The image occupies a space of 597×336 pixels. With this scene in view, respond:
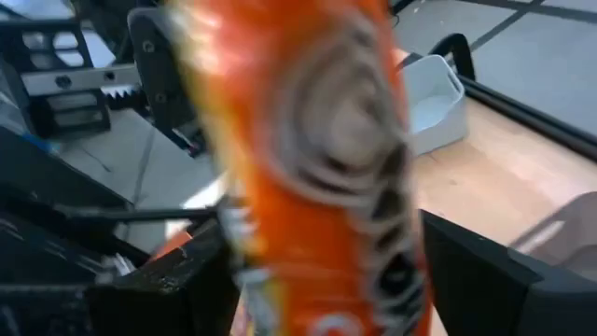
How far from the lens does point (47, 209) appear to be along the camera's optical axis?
522mm

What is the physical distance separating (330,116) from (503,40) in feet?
7.17

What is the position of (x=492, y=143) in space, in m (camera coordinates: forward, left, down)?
(0.433, -0.281, -0.040)

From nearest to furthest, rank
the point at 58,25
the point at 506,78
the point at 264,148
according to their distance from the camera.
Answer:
the point at 264,148
the point at 58,25
the point at 506,78

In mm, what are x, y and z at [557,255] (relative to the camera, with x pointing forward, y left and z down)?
(307, -266, 87)

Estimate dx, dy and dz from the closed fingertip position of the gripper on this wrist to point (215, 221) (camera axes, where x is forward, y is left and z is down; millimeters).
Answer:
(557, 194, 94)

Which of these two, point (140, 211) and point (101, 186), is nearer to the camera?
point (140, 211)

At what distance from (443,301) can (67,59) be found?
0.19 m

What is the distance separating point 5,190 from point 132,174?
11.877ft

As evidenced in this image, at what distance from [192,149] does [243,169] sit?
2973mm

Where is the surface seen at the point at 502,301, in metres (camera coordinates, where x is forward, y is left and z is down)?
(0.063, -0.043, 0.027)

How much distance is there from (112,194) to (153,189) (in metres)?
0.41

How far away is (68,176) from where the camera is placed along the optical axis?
9.091 ft

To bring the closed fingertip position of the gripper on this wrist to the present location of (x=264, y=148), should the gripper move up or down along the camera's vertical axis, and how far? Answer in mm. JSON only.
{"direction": "up", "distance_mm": 23}

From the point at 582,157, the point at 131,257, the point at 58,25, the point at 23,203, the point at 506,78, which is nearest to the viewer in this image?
the point at 58,25

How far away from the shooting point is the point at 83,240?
575 mm

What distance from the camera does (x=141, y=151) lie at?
4.09 metres

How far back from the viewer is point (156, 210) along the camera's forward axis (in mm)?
604

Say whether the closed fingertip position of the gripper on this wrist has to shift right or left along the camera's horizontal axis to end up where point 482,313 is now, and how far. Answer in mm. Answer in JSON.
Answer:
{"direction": "right", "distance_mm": 32}

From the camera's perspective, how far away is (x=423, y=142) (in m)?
0.46

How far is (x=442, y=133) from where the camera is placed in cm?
45.1

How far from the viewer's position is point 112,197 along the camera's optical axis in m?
3.06

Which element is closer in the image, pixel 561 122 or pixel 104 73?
pixel 104 73

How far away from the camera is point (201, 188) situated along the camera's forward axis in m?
2.59

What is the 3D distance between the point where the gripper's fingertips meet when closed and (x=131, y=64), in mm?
136

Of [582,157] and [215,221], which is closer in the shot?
[582,157]

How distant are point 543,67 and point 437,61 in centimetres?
144.5
